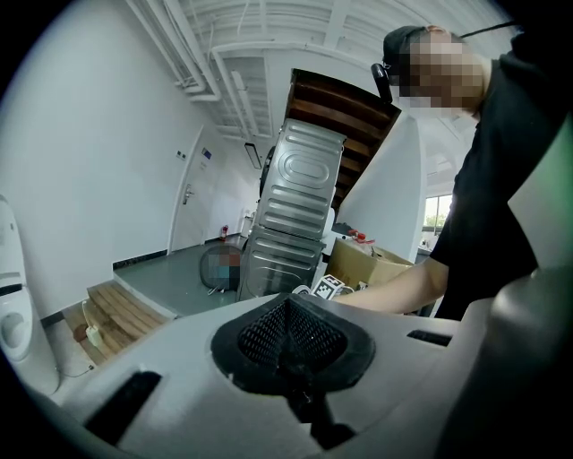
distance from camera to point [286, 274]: 0.92 m
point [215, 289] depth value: 1.26 m
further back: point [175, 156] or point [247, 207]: point [247, 207]
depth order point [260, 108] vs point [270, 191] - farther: point [260, 108]
